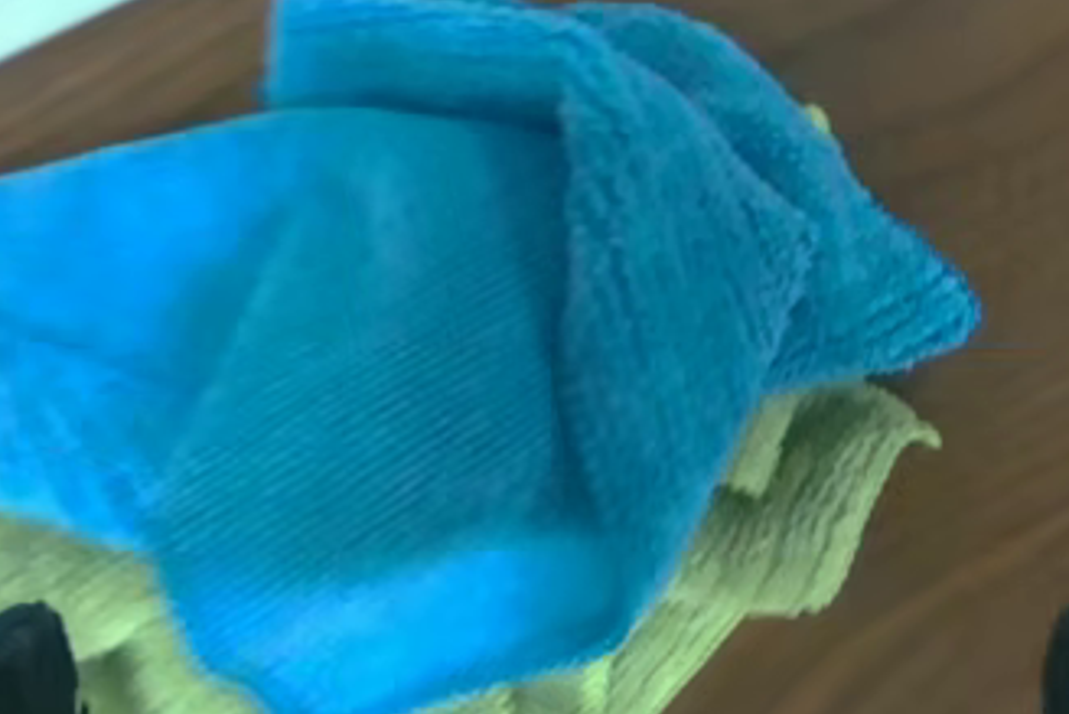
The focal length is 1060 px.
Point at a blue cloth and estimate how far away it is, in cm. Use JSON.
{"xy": [360, 340], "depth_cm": 17.9}
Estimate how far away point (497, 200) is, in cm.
18.9
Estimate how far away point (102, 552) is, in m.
0.194
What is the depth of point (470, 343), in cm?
17.9
